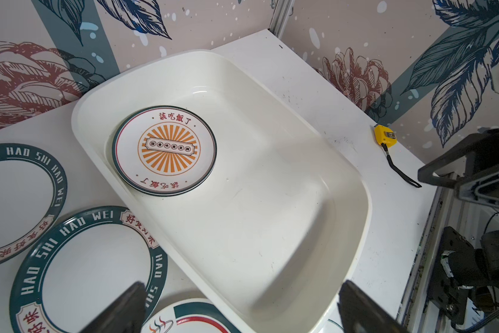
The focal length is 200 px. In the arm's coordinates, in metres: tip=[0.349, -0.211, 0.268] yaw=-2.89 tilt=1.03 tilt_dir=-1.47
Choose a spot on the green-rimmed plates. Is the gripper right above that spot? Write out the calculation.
Green-rimmed plates: at (87, 273)
Spot straight below the gripper: (208, 298)
Offset right in the picture ≈ -0.164 m
Offset up in the picture ≈ 0.030 m
Picture right, in the arm's axes = (cos(yaw), sin(yaw)) = (cos(-2.89), sin(-2.89)) = (-0.969, -0.249)
Picture up, in the arm's axes = (-sin(yaw), cos(yaw)) = (0.249, -0.969)
Move = offset right * picture right + offset up * picture up = -0.164 * (-0.969, -0.249) + 0.030 * (0.249, -0.969) = (0.166, 0.012) m
Target = tip + move = (0.349, -0.211) + (0.166, 0.012) = (0.515, -0.199) m
Length of the move = sqrt(0.166^2 + 0.012^2) = 0.166 m
Lined up (within 0.02 m)? 0.166 >= 0.02, so no
